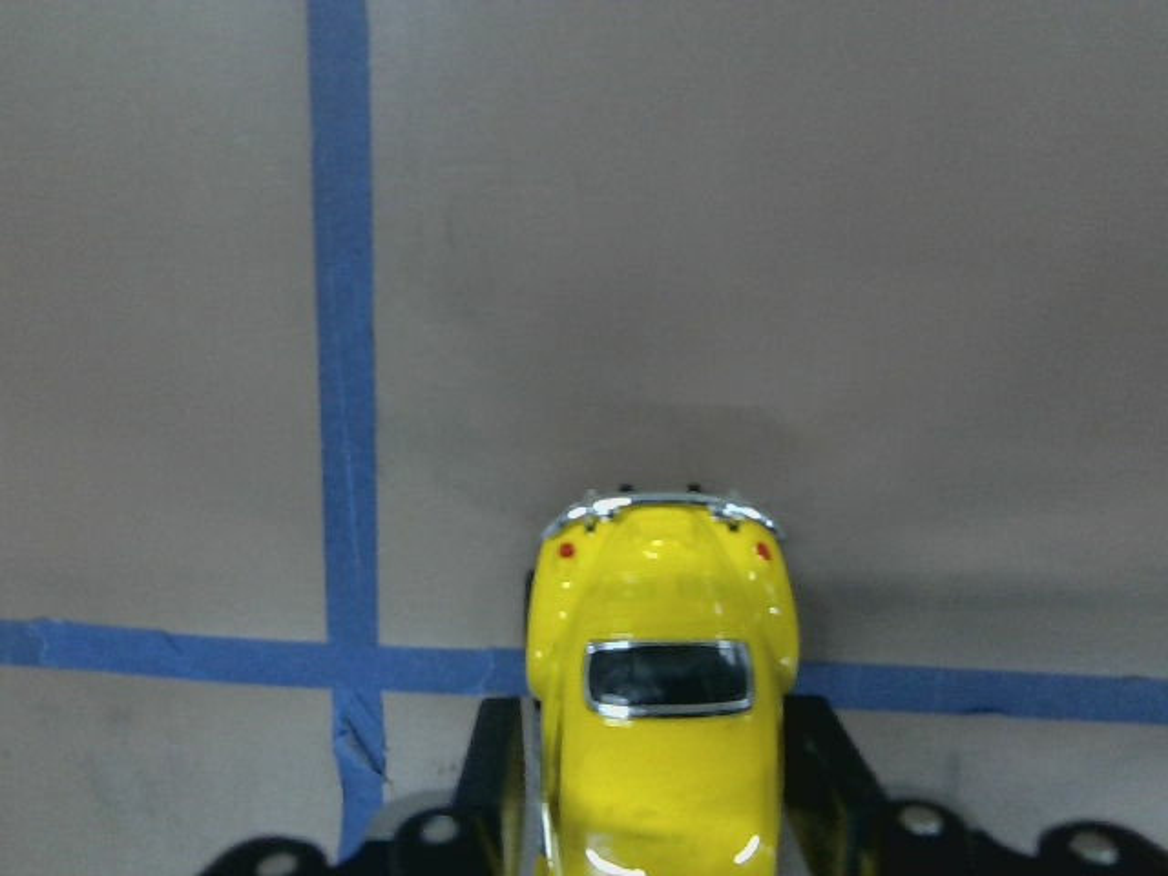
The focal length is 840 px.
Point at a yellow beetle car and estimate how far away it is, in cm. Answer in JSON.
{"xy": [663, 628], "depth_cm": 13.2}
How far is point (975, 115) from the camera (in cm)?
14.0
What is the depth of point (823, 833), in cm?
13.2
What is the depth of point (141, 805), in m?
0.18
